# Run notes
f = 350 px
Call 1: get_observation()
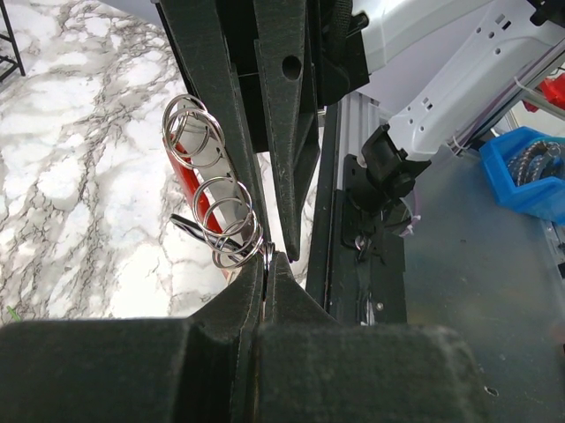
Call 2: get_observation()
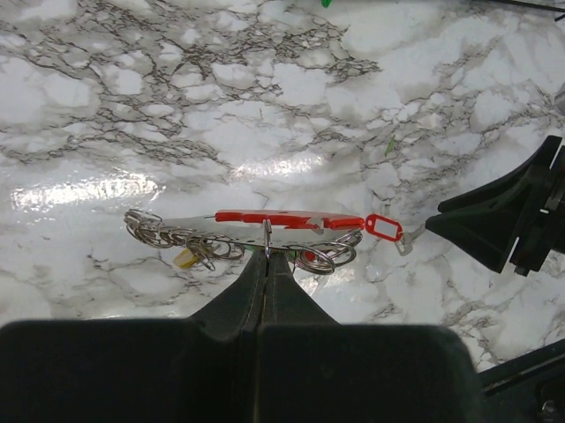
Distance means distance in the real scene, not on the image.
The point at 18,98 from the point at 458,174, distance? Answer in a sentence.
The Euclidean distance from the point at 18,98 to the point at 458,174 measures 17.5 inches.
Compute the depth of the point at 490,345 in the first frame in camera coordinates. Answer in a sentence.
The camera is separated from the point at 490,345 in the first frame by 20.8 inches.
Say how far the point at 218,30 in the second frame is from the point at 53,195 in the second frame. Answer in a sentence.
The point at 53,195 in the second frame lies at a distance from the point at 218,30 in the second frame of about 7.8 inches.
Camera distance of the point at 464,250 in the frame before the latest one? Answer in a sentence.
The camera sees the point at 464,250 in the frame before the latest one at a depth of 24.6 inches.
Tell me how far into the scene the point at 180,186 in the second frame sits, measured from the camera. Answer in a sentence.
Along the camera's viewing axis, the point at 180,186 in the second frame is 11.8 inches out.
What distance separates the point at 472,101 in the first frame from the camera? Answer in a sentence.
The distance between the lens and the point at 472,101 in the first frame is 15.3 inches.
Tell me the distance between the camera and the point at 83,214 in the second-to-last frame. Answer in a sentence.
The estimated depth of the point at 83,214 in the second-to-last frame from the camera is 16.0 inches.
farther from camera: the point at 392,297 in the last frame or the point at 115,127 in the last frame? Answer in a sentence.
Ranking the point at 392,297 in the last frame and the point at 115,127 in the last frame by depth, the farther comes out as the point at 392,297 in the last frame.
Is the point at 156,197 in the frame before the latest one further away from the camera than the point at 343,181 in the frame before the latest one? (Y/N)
N
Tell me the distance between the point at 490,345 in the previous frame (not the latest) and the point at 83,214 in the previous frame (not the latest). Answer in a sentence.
The distance of the point at 490,345 in the previous frame (not the latest) from the point at 83,214 in the previous frame (not the latest) is about 23.8 inches.
